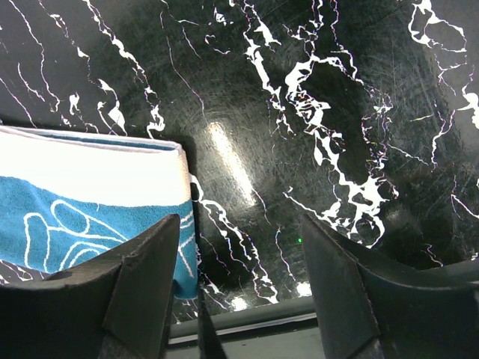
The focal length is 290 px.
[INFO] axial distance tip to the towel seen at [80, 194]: 98 millimetres
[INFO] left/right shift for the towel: left: 160 millimetres
